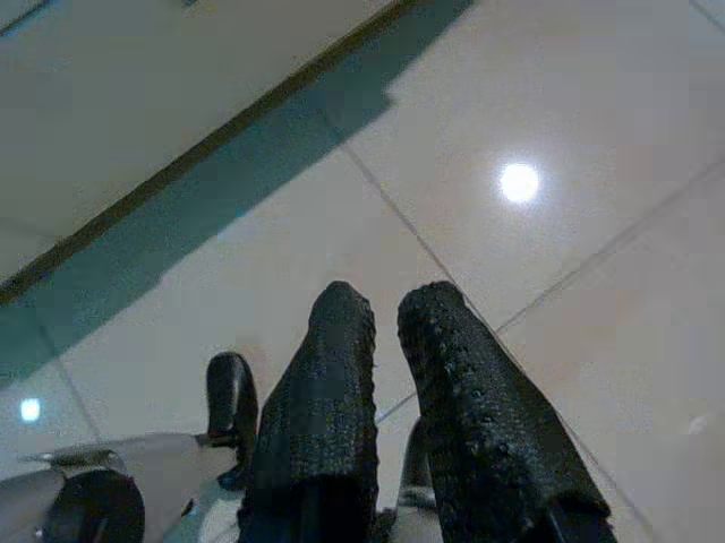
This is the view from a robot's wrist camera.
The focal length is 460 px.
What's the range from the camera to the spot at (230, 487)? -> 0.628 m
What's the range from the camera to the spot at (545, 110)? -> 0.694 m
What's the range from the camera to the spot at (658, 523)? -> 0.585 m
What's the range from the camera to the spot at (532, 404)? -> 0.065 m
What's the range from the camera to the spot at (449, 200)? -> 0.689 m
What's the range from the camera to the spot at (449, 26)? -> 0.742 m
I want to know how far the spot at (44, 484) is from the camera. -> 0.302 m
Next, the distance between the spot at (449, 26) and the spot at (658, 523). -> 0.777 m
